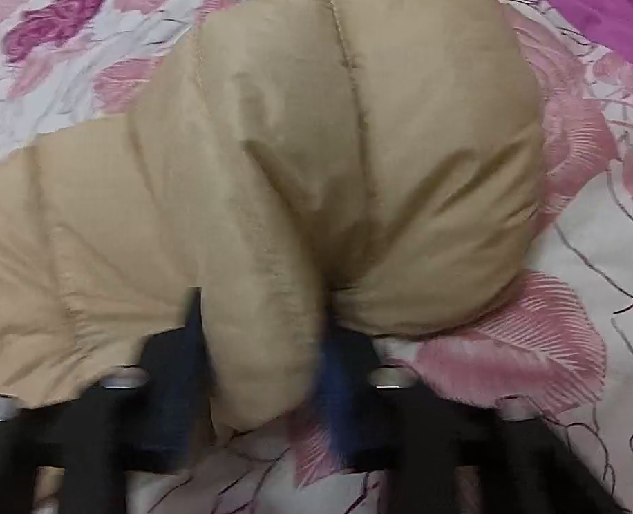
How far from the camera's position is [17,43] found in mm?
220

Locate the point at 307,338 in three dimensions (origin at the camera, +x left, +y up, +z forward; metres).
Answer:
(0.002, -0.018, 0.093)

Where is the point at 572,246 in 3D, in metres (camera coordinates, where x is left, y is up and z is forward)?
(-0.082, 0.000, 0.116)

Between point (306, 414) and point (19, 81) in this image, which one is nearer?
point (306, 414)

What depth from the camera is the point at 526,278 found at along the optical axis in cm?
11.6

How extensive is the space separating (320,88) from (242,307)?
0.167 feet

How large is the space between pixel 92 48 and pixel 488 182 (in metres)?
0.216

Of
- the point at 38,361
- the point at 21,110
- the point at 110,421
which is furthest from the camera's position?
the point at 21,110

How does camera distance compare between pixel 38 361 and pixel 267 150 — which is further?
pixel 38 361

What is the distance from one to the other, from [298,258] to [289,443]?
5.1 centimetres

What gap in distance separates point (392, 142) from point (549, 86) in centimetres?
9.6

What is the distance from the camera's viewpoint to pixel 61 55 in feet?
0.646

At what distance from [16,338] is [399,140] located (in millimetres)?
133

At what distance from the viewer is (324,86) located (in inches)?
3.44

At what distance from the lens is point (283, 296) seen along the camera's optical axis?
9.1cm

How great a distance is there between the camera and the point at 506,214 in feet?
0.311

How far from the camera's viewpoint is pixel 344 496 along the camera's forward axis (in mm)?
97

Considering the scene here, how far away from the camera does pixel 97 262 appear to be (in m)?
0.112

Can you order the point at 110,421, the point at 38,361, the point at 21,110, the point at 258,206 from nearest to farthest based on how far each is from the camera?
the point at 110,421 < the point at 258,206 < the point at 38,361 < the point at 21,110

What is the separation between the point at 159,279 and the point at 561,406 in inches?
4.70

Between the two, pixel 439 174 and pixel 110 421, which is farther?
pixel 439 174

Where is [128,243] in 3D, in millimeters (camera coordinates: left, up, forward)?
(53, 3, 111)

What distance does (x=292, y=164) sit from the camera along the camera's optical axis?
3.43 inches
